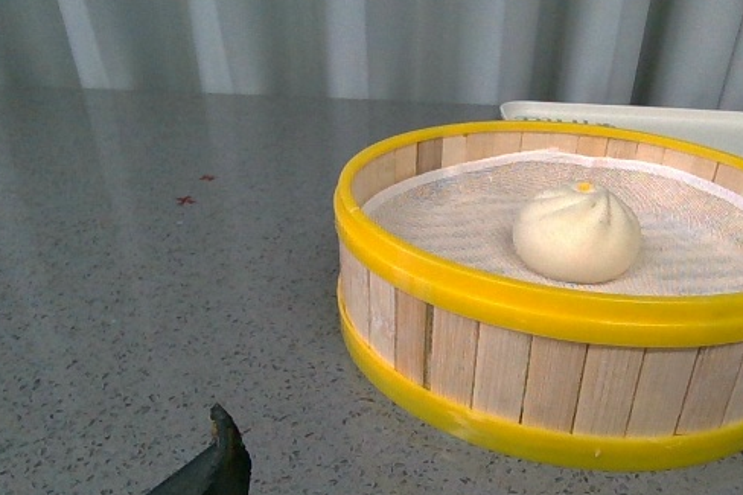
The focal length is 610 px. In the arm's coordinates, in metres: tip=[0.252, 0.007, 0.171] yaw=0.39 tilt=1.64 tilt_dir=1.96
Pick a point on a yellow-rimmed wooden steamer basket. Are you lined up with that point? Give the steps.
Yellow-rimmed wooden steamer basket: at (596, 373)
Going straight down, the gripper lands: below the image
Gap right in the image: about 0.041 m
Gap up in the image: about 0.081 m
Image right, in the arm's axes = (cos(yaw), sin(yaw)) = (cos(0.39), sin(0.39)) = (0.925, 0.380)
Image up, in the arm's axes = (-sin(yaw), cos(yaw)) = (-0.380, 0.925)
Move = gap right * image right + gap up * image up = 0.041 * (0.925, 0.380) + 0.081 * (-0.380, 0.925) = (0.007, 0.091) m
New position = tip + move = (0.252, 0.007) + (0.007, 0.091) = (0.259, 0.098) m
Length of the move = sqrt(0.007^2 + 0.091^2) = 0.091 m
Lined up (within 0.02 m)? 0.091 >= 0.02, so no
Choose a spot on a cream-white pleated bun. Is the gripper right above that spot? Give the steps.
Cream-white pleated bun: at (577, 232)
Going straight down, the gripper lands: below the image
Gap right in the image: about 0.050 m
Gap up in the image: about 0.166 m
Image right, in the arm's axes = (cos(yaw), sin(yaw)) = (cos(0.39), sin(0.39)) = (0.925, 0.380)
Image up, in the arm's axes = (-sin(yaw), cos(yaw)) = (-0.380, 0.925)
Move = gap right * image right + gap up * image up = 0.050 * (0.925, 0.380) + 0.166 * (-0.380, 0.925) = (-0.017, 0.173) m
New position = tip + move = (0.252, 0.007) + (-0.017, 0.173) = (0.235, 0.180) m
Length of the move = sqrt((-0.017)^2 + 0.173^2) = 0.174 m
Lined up (within 0.02 m)? 0.174 >= 0.02, so no
